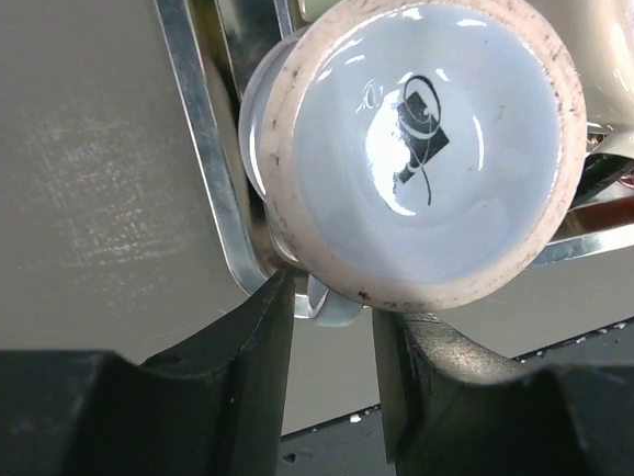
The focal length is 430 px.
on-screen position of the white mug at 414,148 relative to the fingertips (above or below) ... Above
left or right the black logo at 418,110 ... Right
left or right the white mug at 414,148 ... Right
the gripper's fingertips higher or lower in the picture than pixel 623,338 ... Higher
